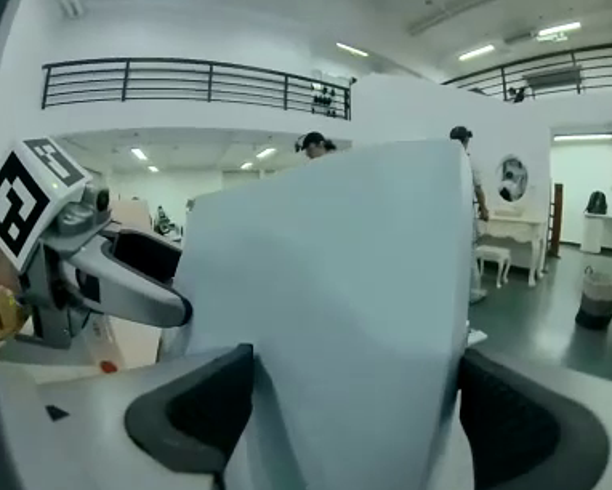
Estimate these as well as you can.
What is the distance between the camera and the white desk at (518, 231)? Give it in m. No need to be exact.
2.1

Please compute the straight-line distance between the spot at (559, 207) and the white desk at (518, 231). Give it in m. No need to be exact.
1.8

Distance, the spot at (132, 281) to the spot at (335, 132)? Give it in m. No need to be exact.
5.5

For this image, determine the depth of the spot at (559, 329). Give it in m. No need to be exact.
1.2

Say the depth of the spot at (335, 132). Give it in m. No need to be exact.
5.0

Work out how far the spot at (479, 31) is from the camera's viewpoint. Give it in m. No need to be exact.
4.1

How far does the spot at (559, 207) lie from the point of view of this shot? Give it in m. No need to be exact.
2.6

Give me the depth of the spot at (234, 50). Give it in m. No need to be exact.
4.0

